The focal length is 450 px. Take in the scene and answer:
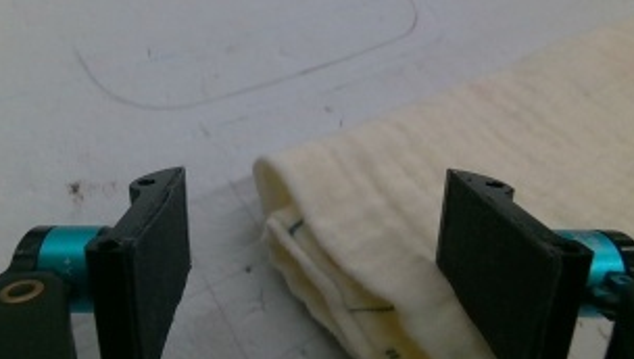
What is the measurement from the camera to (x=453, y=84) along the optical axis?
0.186 meters

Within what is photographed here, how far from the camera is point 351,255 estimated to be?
9.3cm

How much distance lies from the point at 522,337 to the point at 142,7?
0.532ft

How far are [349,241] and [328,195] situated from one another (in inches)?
0.43

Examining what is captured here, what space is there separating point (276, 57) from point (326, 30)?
2.9 centimetres

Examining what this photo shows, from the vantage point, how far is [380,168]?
108 mm

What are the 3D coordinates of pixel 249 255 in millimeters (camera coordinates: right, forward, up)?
(-19, 123, -21)

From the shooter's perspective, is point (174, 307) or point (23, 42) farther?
point (23, 42)

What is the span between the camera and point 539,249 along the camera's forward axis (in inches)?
2.79

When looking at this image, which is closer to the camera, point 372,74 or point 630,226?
point 630,226

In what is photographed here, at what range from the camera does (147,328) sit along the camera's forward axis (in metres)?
0.069

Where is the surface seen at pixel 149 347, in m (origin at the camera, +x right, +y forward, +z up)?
(-0.027, 0.069, -0.027)

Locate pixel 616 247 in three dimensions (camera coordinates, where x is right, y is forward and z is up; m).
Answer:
(0.050, 0.081, -0.011)

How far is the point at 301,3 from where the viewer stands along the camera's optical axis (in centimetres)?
19.1

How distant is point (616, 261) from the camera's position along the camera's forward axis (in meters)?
0.079

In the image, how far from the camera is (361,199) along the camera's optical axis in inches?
3.97

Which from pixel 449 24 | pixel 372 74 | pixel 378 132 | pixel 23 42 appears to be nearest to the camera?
pixel 378 132

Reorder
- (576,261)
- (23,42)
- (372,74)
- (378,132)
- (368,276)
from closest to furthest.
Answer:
(576,261) → (368,276) → (378,132) → (23,42) → (372,74)

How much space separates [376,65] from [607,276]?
0.122 metres

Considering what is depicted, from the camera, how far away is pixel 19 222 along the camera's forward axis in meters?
0.111

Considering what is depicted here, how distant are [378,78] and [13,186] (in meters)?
0.129

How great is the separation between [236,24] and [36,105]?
0.260 feet

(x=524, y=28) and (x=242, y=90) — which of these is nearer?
(x=242, y=90)
